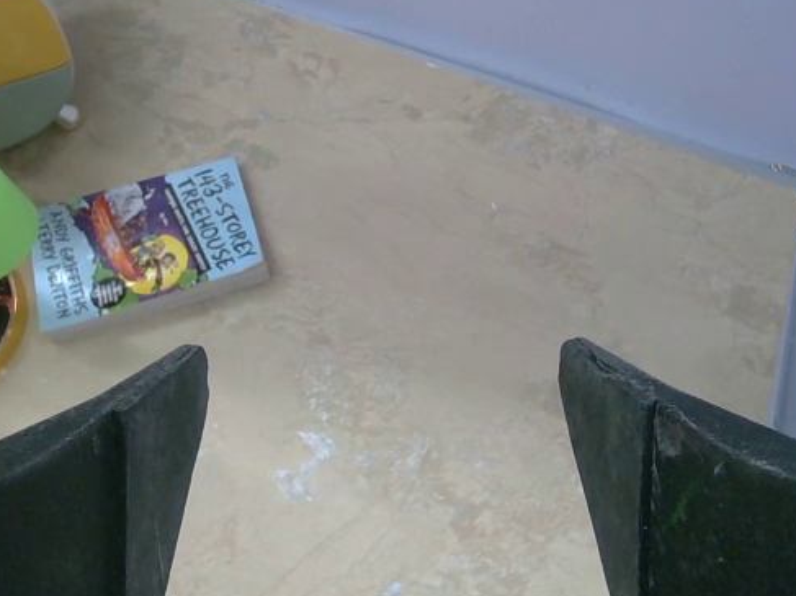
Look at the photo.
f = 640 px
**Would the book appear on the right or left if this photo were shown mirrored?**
Right.

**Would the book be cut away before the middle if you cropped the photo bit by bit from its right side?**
No.

